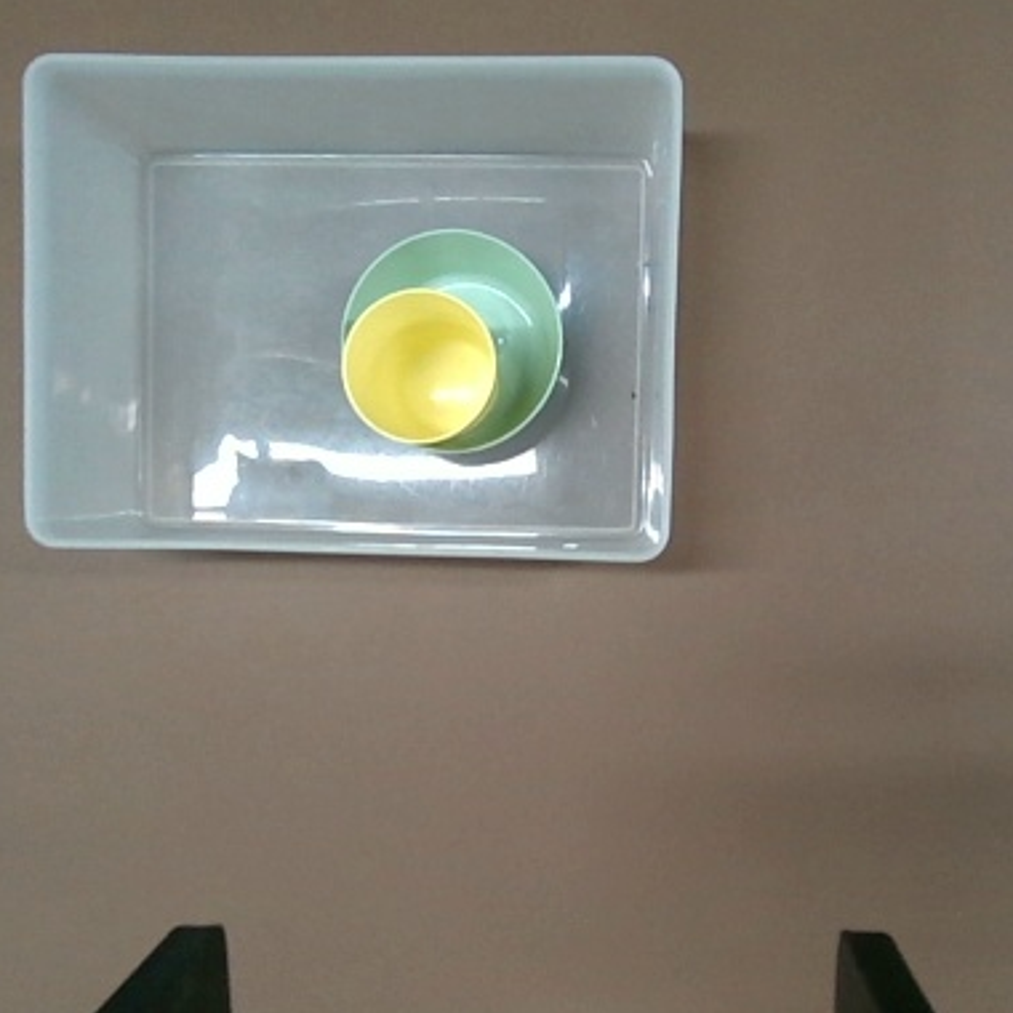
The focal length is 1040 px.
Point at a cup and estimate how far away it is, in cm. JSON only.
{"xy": [422, 369], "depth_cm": 52.6}
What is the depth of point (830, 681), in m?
0.601
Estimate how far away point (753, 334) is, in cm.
59.1
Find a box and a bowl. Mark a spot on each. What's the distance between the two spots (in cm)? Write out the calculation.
Box: at (86, 302), depth ~ 54.8 cm
Bowl: at (534, 313), depth ~ 57.7 cm
Offset across the image ~ 23.8 cm
Depth offset = 57.7 - 54.8 = 2.9 cm
Straight-line distance = sqrt(offset across the image**2 + depth offset**2) = sqrt(23.8**2 + 2.9**2) = 24.0 cm
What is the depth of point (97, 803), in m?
0.617
